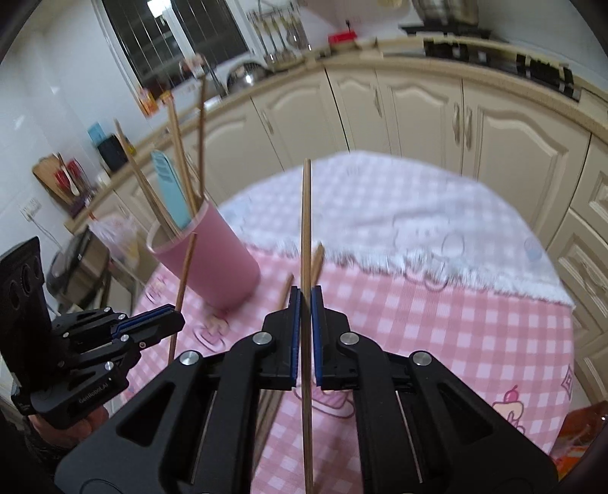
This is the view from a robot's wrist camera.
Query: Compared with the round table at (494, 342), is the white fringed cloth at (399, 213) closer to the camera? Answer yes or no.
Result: no
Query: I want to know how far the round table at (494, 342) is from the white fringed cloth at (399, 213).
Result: approx. 17.7 centimeters
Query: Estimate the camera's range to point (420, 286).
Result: approx. 19.5 centimeters
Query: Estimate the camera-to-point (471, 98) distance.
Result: approx. 45.5 centimeters
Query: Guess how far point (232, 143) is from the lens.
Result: approx. 108.8 centimeters
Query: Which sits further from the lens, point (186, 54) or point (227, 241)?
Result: point (186, 54)
